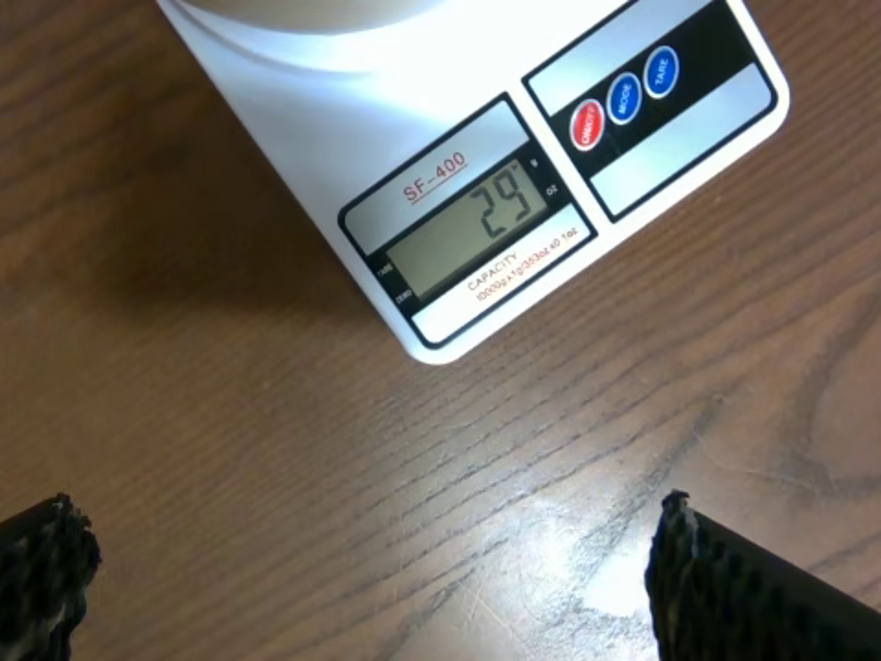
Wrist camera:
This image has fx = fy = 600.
Vertical misalignment, gripper frame, to the red button: how much and which way? (Unit: cm) Answer in JSON. Use signs: + is down.
Answer:
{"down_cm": -4.9}
left or right to line up w/ the scale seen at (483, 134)? Answer in JSON.
Answer:
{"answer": "right"}
In the gripper's camera frame: up or down to point at the scale? Answer in JSON.
Answer:
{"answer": "up"}
What distance along the pointing axis separates the jaws from the red button? (Unit: cm) Answer in JSON.
Answer:
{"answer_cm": 13.1}
remaining end effector advance to the scale? (Unit: cm) Answer in JSON.
Answer:
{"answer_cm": 12.8}
